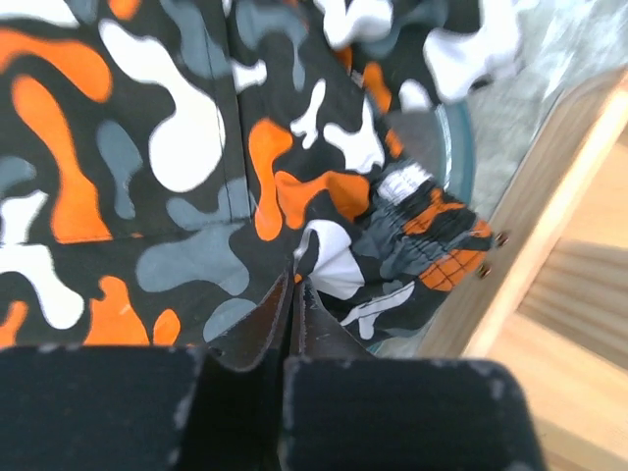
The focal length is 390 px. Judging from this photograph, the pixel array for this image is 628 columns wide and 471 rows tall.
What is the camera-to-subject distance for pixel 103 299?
15.3 cm

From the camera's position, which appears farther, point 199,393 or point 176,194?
point 176,194

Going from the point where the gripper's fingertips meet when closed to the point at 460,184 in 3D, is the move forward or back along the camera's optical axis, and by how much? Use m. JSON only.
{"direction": "forward", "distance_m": 0.024}

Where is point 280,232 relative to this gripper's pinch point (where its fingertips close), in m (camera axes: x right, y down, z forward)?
(-0.008, -0.020, 0.011)

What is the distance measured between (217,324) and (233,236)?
1.45 inches

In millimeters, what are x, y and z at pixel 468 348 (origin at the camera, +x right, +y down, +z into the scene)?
(87, 62, 212)

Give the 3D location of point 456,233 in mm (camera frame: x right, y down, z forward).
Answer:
(53, -2, 142)

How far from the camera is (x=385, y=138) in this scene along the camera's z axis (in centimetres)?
15.5

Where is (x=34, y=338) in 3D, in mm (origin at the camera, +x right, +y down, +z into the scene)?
(-107, 39, 146)

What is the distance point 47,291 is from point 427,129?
17.2cm

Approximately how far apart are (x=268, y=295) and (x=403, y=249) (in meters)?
0.06

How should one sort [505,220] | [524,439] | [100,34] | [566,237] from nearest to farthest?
[524,439]
[100,34]
[566,237]
[505,220]

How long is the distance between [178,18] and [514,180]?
219 mm

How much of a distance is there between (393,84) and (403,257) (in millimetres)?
77

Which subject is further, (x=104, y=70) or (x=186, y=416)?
(x=104, y=70)

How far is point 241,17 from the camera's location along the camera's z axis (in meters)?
0.15

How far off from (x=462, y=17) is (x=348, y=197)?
77 mm

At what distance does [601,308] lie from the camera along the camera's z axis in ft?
0.52

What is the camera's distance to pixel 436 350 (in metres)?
0.24

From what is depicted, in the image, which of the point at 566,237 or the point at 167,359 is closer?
the point at 167,359

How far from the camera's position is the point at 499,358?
10.33 inches

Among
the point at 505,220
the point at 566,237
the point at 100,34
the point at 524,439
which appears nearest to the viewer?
the point at 524,439

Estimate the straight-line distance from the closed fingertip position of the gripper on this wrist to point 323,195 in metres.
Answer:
0.04

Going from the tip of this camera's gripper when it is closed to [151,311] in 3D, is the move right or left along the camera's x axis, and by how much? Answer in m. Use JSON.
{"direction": "left", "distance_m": 0.061}

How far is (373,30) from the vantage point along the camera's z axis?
6.05 inches

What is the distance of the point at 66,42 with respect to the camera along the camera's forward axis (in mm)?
139

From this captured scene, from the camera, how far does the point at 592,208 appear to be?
0.25 meters
